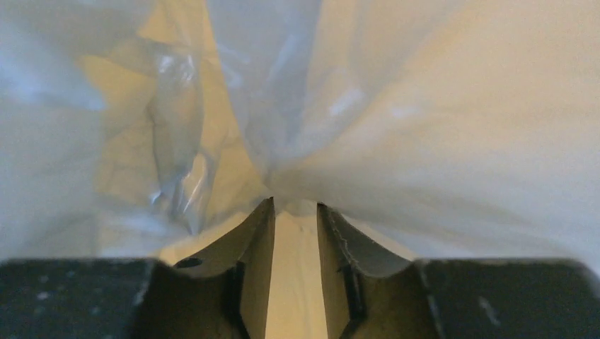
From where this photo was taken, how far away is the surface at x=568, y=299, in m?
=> Roughly 0.030 metres.
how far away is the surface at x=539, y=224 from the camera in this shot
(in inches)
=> Roughly 6.1 inches.
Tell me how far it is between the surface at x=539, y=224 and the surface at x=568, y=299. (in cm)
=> Roughly 15.8 centimetres.
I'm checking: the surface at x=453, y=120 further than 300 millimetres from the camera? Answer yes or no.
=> No.
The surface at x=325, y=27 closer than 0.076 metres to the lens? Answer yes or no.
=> No.
